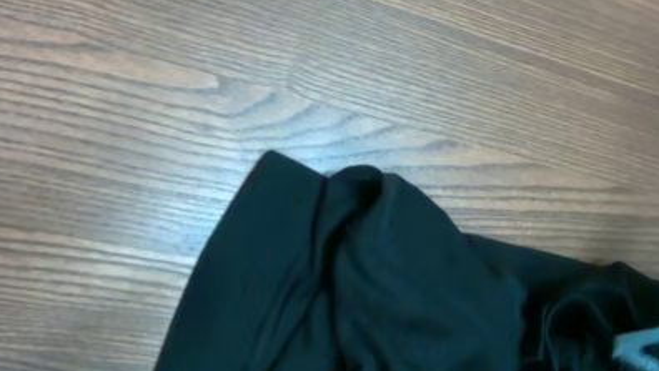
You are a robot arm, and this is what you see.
### The spot at x=157, y=198: less than 65 centimetres from camera? Reply YES or NO.
YES

### Please estimate how far the spot at x=619, y=22 lies from the spot at x=558, y=340.
From the spot at x=619, y=22 to the spot at x=558, y=340 it is 30.1 centimetres.

### Could you tell me how far apart the spot at x=167, y=87 and the spot at x=470, y=115 really are?
The vector from the spot at x=167, y=87 to the spot at x=470, y=115 has a length of 23.1 centimetres.

